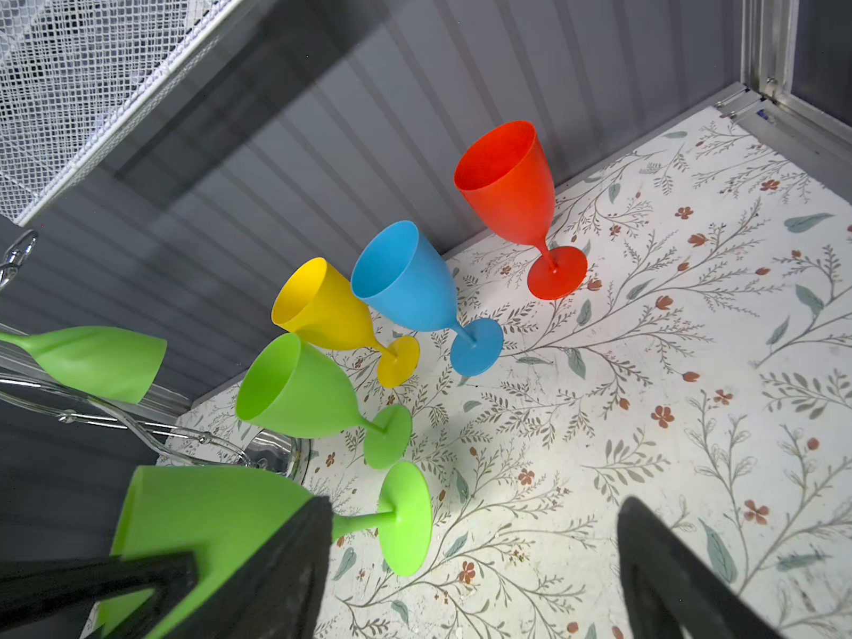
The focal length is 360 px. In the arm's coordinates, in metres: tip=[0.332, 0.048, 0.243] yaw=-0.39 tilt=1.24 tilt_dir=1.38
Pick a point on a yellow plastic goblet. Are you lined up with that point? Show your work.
Yellow plastic goblet: pixel (317, 309)
Going straight down, the gripper lands at: (637, 596)
Error right in the image ~ -0.222 m
Error up in the image ~ 0.222 m
Image right, in the arm's axes = (cos(yaw), sin(yaw)) = (cos(-0.39), sin(-0.39)) = (0.925, -0.380)
Image up, in the arm's axes = (-sin(yaw), cos(yaw)) = (0.380, 0.925)
Move = error right * image right + error up * image up = -0.222 * (0.925, -0.380) + 0.222 * (0.380, 0.925) = (-0.121, 0.290) m
New position = tip + move = (0.332, 0.048) + (-0.121, 0.290) = (0.211, 0.338) m
Length of the move = sqrt((-0.121)**2 + 0.290**2) = 0.314 m
Lined up (within 0.02 m)? 0.314 >= 0.02, so no
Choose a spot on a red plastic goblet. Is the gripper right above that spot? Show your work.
Red plastic goblet: pixel (518, 167)
Going straight down, the gripper lands at: (637, 596)
Error right in the image ~ 0.013 m (measured parallel to the ground, though from here the point appears left of the landing spot)
Error up in the image ~ 0.253 m
Image right, in the arm's axes = (cos(yaw), sin(yaw)) = (cos(-0.39), sin(-0.39)) = (0.925, -0.380)
Image up, in the arm's axes = (-sin(yaw), cos(yaw)) = (0.380, 0.925)
Move = error right * image right + error up * image up = 0.013 * (0.925, -0.380) + 0.253 * (0.380, 0.925) = (0.108, 0.229) m
New position = tip + move = (0.332, 0.048) + (0.108, 0.229) = (0.440, 0.277) m
Length of the move = sqrt(0.108**2 + 0.229**2) = 0.253 m
Lined up (within 0.02 m)? 0.253 >= 0.02, so no
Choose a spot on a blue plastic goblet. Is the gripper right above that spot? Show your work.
Blue plastic goblet: pixel (402, 280)
Going straight down, the gripper lands at: (637, 596)
Error right in the image ~ -0.104 m
Error up in the image ~ 0.194 m
Image right, in the arm's axes = (cos(yaw), sin(yaw)) = (cos(-0.39), sin(-0.39)) = (0.925, -0.380)
Image up, in the arm's axes = (-sin(yaw), cos(yaw)) = (0.380, 0.925)
Move = error right * image right + error up * image up = -0.104 * (0.925, -0.380) + 0.194 * (0.380, 0.925) = (-0.022, 0.219) m
New position = tip + move = (0.332, 0.048) + (-0.022, 0.219) = (0.310, 0.267) m
Length of the move = sqrt((-0.022)**2 + 0.219**2) = 0.220 m
Lined up (within 0.02 m)? 0.220 >= 0.02, so no
